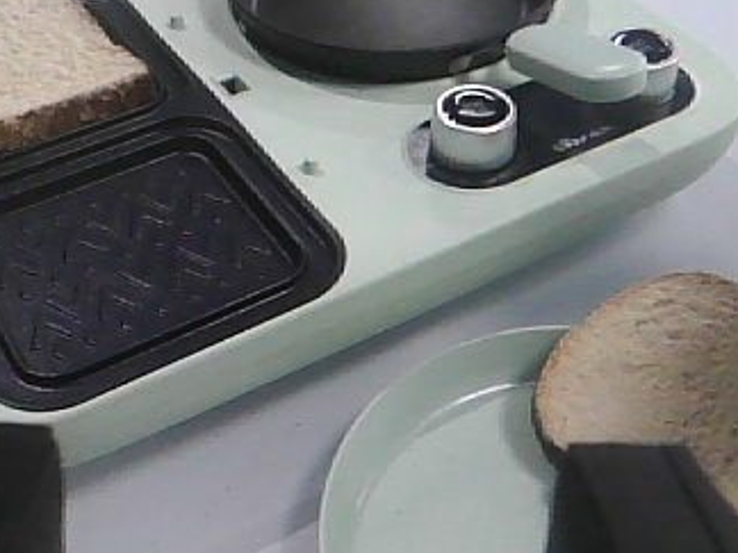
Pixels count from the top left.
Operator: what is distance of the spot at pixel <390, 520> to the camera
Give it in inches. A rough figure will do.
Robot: 15 inches
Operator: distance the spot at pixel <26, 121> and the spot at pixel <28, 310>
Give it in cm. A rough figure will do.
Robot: 10 centimetres
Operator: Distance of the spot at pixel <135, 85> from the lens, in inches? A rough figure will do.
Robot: 19 inches
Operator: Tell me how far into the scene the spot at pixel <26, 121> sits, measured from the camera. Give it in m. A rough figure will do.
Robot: 0.45 metres
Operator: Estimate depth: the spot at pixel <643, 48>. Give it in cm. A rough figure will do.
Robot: 47 centimetres
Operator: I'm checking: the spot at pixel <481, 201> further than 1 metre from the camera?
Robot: no
